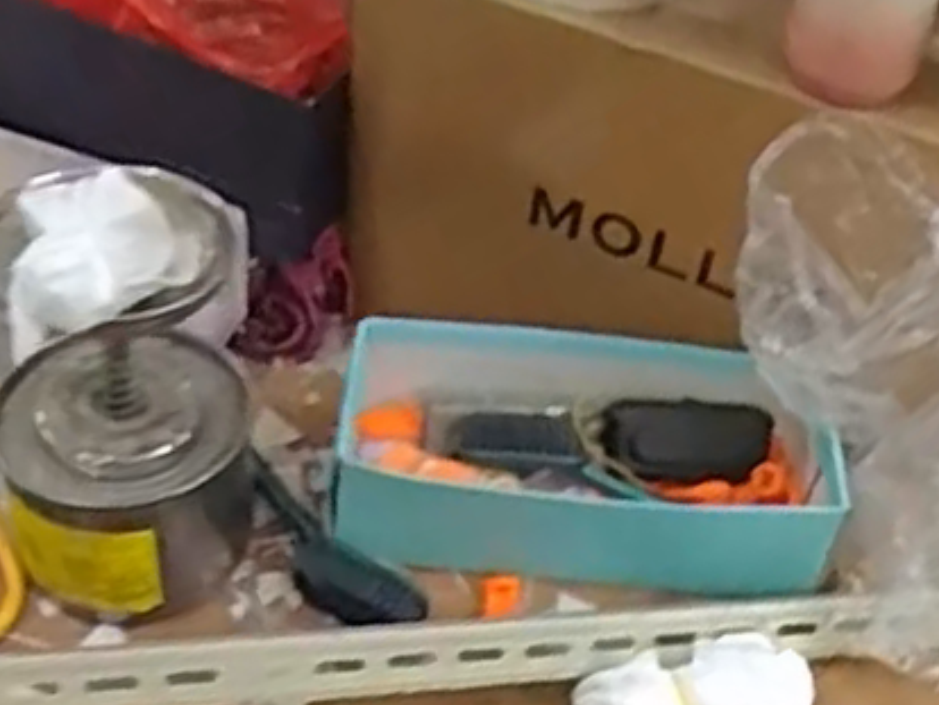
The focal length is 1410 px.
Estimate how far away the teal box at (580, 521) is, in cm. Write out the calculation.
Endpoints: (334, 437), (846, 482)
Physical span: about 32.3 cm
Span in pixels = sqrt((846 - 334)^2 + (482 - 437)^2) = 514 px
Distance = focal length * physical span / span in pixels = 1410 * 32.3 / 514 = 88.6 cm
